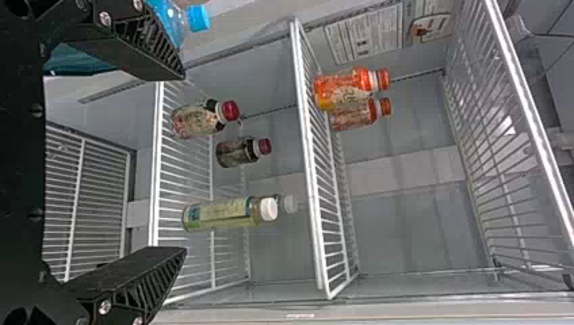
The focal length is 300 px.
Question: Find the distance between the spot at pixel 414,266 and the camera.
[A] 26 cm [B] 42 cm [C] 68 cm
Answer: C

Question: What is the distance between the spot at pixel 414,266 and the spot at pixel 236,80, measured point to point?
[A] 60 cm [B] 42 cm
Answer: A

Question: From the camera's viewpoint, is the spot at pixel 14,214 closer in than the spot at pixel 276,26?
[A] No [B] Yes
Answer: B

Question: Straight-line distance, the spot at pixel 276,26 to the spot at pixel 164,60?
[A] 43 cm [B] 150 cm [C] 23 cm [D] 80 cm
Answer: A

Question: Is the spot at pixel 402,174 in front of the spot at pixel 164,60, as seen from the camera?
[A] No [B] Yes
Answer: A

